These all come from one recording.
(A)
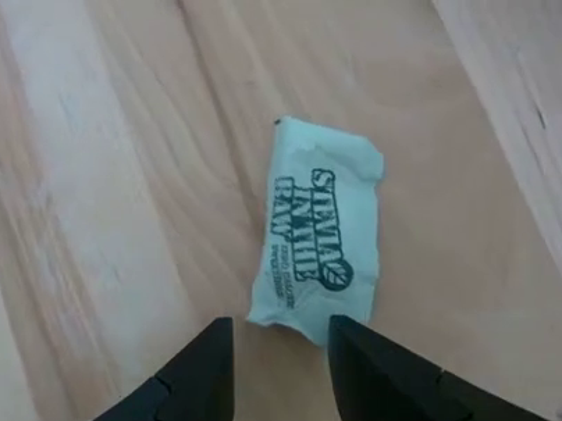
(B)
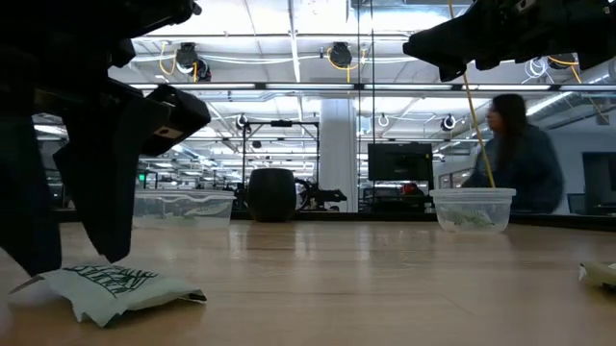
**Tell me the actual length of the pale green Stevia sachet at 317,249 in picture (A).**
5.8 cm

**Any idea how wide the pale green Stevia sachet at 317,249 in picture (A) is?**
3.0 cm

